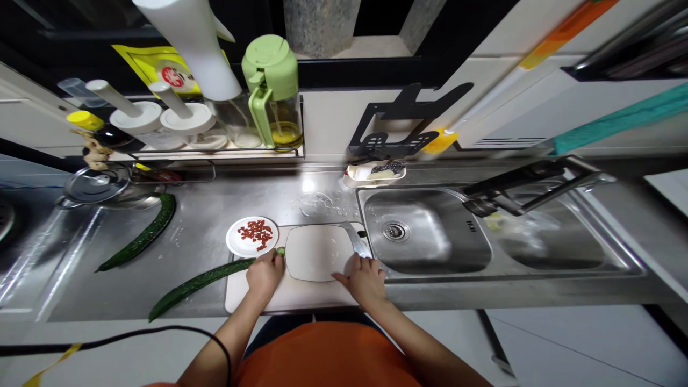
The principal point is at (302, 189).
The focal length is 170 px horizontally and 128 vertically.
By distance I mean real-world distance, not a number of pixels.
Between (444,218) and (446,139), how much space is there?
0.45m

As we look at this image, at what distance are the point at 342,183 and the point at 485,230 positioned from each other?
1.611ft

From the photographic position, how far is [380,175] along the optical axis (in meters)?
0.53

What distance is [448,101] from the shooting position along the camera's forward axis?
31.1cm

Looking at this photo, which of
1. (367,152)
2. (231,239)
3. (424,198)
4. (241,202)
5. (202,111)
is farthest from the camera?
(424,198)

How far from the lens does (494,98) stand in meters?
0.31

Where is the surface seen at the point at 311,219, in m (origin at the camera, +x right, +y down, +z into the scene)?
(0.029, 0.123, 0.531)

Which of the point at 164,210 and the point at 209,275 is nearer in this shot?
the point at 209,275

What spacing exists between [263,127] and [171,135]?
0.19m

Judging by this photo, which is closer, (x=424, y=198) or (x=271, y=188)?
(x=271, y=188)

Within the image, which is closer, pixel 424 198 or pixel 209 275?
pixel 209 275

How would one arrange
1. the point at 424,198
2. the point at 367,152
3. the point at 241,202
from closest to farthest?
the point at 367,152 < the point at 241,202 < the point at 424,198

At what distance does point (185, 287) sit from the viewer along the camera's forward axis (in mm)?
417

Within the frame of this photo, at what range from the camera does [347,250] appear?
1.522 ft

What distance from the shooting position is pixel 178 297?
1.381 ft

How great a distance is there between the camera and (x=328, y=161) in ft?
1.88

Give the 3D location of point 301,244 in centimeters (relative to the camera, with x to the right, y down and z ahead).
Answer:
(-0.2, 19.6, 46.7)

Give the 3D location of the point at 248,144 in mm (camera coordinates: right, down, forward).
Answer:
(-109, -121, 345)

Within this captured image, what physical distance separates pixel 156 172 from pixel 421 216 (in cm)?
98.9

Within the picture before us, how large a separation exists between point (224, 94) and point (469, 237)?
86.3 cm

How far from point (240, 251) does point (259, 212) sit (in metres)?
0.15

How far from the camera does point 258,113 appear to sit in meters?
0.20

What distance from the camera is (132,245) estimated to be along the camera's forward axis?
47.4 centimetres
